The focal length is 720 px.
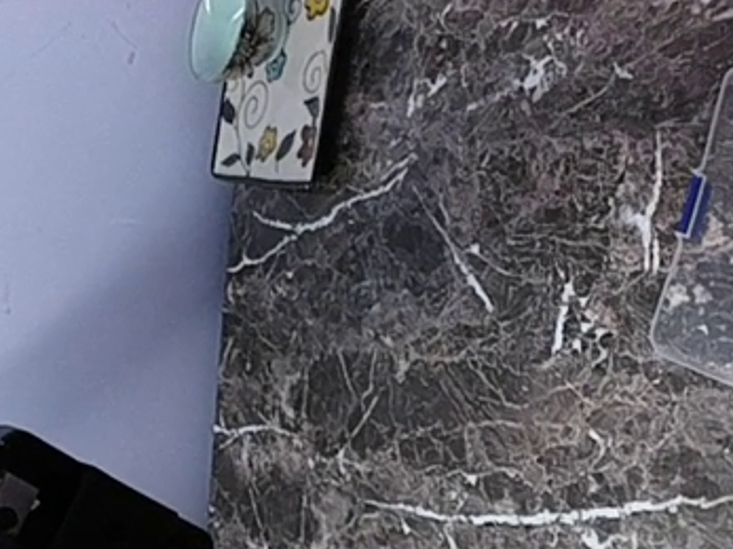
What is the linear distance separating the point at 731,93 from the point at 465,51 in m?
0.200

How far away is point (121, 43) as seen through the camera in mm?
722

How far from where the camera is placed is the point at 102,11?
709mm

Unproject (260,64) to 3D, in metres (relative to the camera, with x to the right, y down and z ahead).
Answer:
(-0.099, -0.204, 0.678)

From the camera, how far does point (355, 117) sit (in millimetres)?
564

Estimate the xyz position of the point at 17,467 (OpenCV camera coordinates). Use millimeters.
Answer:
(-77, 42, 143)

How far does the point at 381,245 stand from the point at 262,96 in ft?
0.776

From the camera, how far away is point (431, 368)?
0.464m

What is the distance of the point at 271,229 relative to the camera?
0.656 metres

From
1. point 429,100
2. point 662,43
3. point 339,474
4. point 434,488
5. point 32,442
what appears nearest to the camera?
point 32,442

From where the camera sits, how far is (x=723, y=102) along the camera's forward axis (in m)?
0.314

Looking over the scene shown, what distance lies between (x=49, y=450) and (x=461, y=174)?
0.355 metres

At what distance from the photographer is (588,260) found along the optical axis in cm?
37.4

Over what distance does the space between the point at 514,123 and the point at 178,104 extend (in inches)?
17.82

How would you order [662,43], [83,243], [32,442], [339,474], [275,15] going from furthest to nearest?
1. [83,243]
2. [275,15]
3. [339,474]
4. [662,43]
5. [32,442]

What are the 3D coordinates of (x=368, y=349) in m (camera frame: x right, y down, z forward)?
(0.002, 0.054, 0.521)

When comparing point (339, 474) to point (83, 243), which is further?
point (83, 243)

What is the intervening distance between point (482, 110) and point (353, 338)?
0.637 feet

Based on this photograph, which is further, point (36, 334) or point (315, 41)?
point (36, 334)

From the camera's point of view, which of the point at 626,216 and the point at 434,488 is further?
the point at 434,488

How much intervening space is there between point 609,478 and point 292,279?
34.7 centimetres

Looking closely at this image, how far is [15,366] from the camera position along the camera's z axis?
649mm

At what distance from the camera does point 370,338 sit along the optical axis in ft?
1.702
